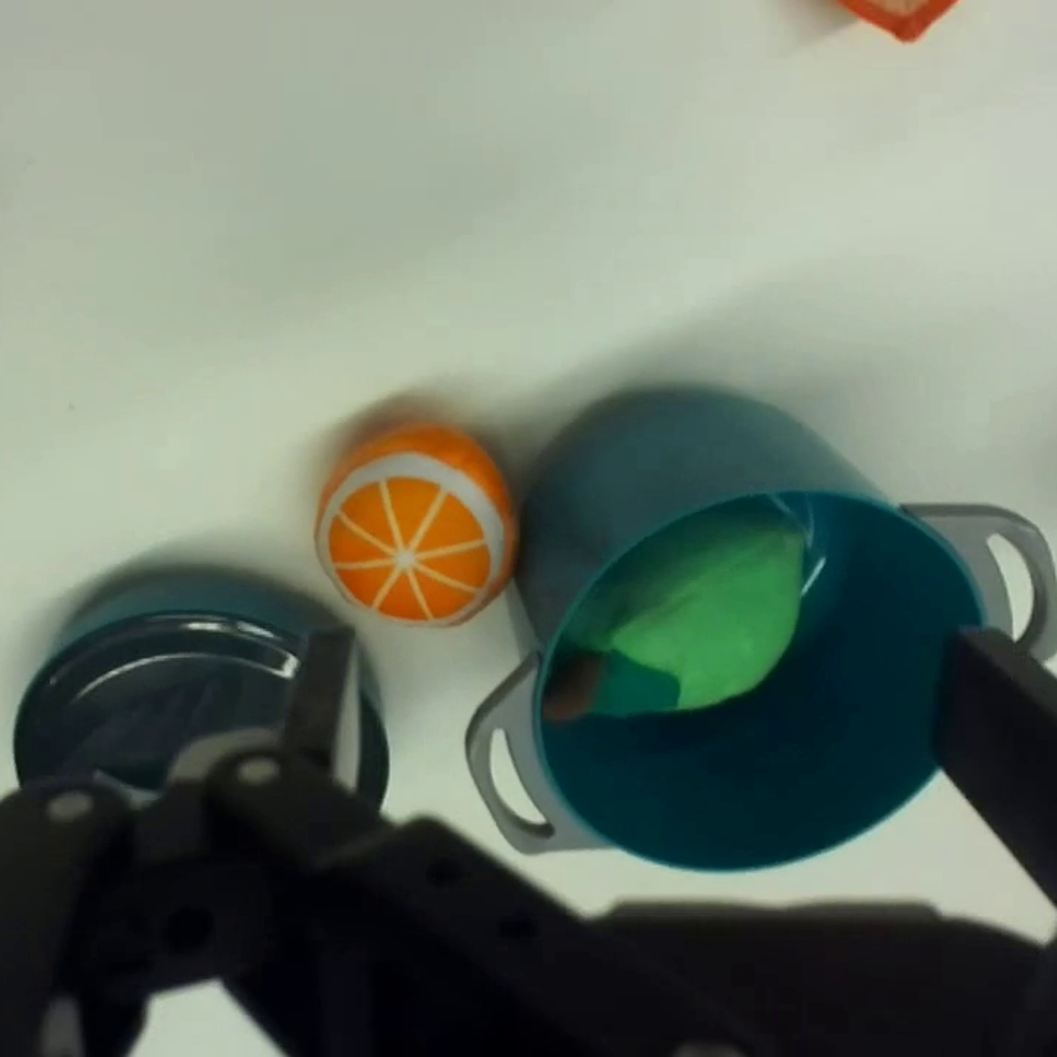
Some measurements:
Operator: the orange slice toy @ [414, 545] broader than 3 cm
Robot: Yes.
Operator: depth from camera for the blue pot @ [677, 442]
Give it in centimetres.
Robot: Approximately 27.9 cm.
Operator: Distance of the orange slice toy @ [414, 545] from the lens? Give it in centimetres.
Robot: Approximately 27.7 cm.
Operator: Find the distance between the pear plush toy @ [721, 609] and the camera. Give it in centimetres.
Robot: Approximately 28.0 cm.
